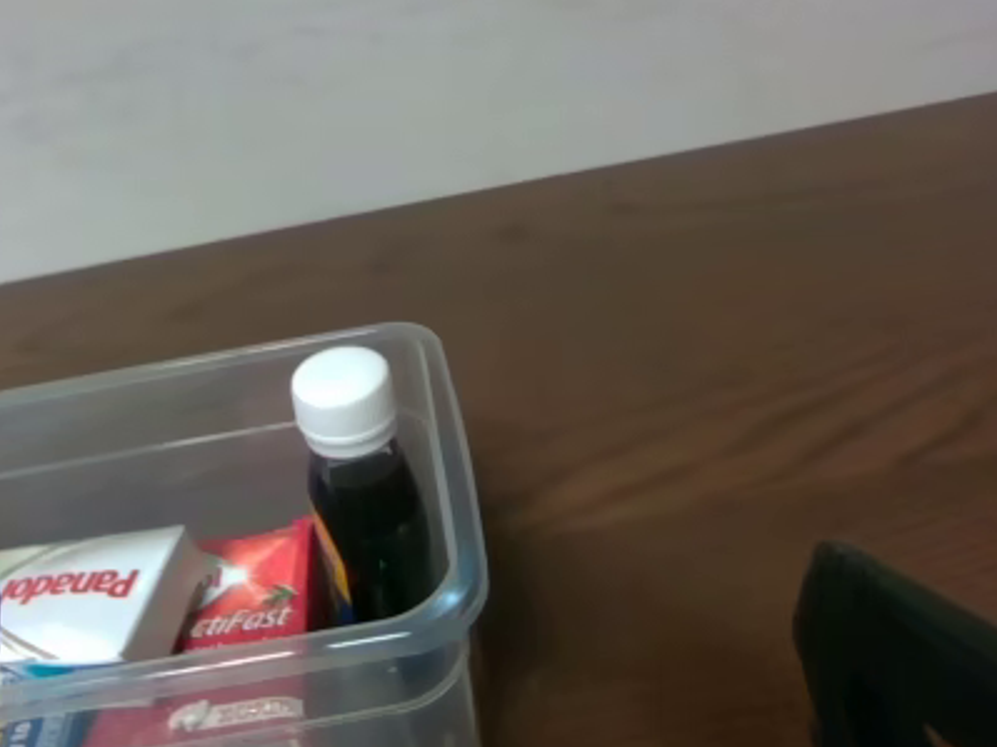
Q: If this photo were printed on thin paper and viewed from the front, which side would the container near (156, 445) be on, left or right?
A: Left
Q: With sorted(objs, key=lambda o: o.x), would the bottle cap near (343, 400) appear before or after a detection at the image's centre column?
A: Before
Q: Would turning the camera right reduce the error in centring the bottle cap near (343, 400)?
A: No
